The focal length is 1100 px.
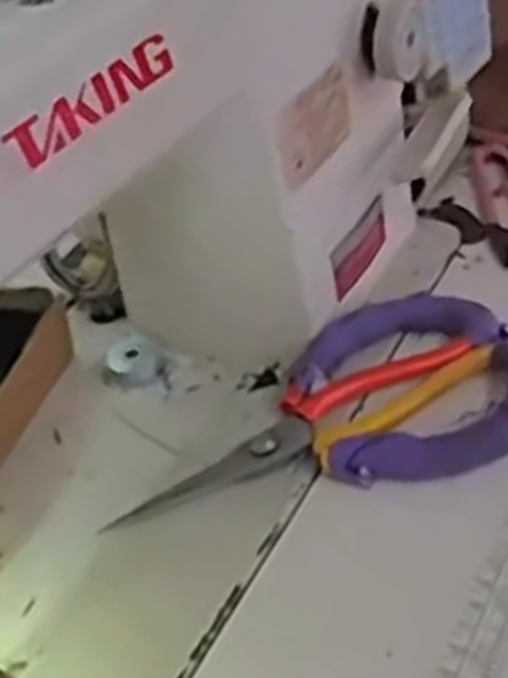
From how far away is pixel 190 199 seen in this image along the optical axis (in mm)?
460

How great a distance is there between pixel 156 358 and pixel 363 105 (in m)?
0.159

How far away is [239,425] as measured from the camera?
50.2 centimetres

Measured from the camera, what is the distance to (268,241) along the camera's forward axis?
48.9 cm

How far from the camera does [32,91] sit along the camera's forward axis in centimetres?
34.7

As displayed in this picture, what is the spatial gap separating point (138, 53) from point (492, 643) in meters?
0.243

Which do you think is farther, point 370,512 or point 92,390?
point 92,390

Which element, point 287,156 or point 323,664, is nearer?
point 323,664

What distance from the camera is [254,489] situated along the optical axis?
0.469 meters

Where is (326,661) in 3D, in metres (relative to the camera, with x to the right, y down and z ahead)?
(0.026, 0.112, 0.407)

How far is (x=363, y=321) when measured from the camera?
0.535m

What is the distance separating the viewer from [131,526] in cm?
46.7

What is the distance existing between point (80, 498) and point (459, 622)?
16.8 centimetres

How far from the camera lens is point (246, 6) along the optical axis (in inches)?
16.97

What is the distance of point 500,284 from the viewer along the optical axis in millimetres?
555

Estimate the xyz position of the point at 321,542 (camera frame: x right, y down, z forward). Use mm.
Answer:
(27, 78, 445)

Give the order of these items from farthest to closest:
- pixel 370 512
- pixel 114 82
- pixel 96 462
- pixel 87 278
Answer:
1. pixel 87 278
2. pixel 96 462
3. pixel 370 512
4. pixel 114 82

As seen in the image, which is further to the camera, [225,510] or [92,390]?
[92,390]

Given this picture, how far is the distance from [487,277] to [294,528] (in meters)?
0.185

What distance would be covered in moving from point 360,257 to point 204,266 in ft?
0.300

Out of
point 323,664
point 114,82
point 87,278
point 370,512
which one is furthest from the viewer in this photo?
point 87,278

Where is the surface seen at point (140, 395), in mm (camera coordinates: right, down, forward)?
(-52, 25, 532)

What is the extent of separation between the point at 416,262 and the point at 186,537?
20.8 cm
